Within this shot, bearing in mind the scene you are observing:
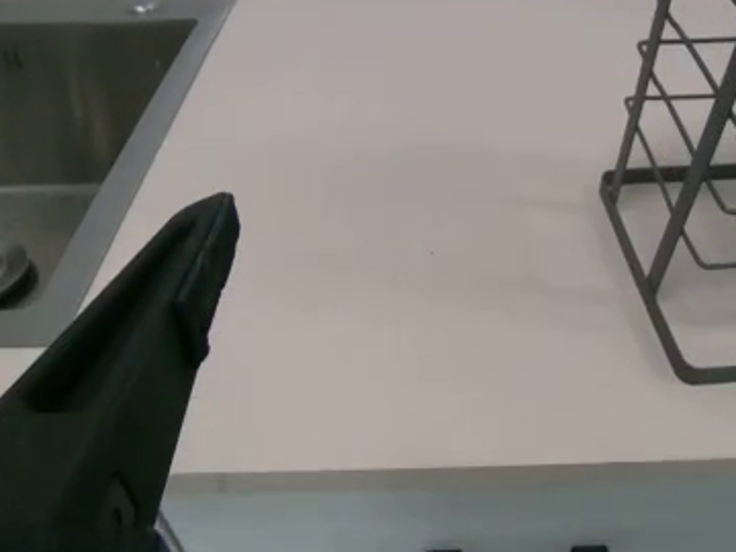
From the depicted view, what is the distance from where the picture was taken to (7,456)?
0.075 meters

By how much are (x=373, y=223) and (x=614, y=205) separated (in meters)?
0.136

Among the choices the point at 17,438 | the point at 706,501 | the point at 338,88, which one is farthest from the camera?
the point at 338,88

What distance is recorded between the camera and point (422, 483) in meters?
0.282

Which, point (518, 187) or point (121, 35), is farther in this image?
point (121, 35)

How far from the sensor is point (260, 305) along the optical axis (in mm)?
331

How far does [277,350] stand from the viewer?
316mm

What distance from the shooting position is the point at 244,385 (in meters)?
0.306

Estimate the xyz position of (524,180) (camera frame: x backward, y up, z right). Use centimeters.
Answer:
(-38.1, 5.5, 9.2)

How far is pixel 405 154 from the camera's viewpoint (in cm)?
39.9

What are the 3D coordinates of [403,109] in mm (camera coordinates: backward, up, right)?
(-429, 108, 24)

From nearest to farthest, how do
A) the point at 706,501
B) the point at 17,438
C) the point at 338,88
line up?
the point at 17,438, the point at 706,501, the point at 338,88

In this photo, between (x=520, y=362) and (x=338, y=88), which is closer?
(x=520, y=362)

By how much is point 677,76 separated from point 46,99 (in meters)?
0.531

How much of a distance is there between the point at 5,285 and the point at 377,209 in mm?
354

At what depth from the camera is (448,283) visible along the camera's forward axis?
1.095 ft

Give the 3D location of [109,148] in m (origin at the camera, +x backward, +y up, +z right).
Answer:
(-0.644, 0.119, -0.238)

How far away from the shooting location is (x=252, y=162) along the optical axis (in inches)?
15.48

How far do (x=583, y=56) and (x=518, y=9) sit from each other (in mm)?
79

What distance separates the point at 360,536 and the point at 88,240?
192 millimetres

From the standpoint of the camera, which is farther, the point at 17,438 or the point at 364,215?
the point at 364,215

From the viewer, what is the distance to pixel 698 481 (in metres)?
0.274

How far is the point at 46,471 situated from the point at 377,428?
0.222 metres
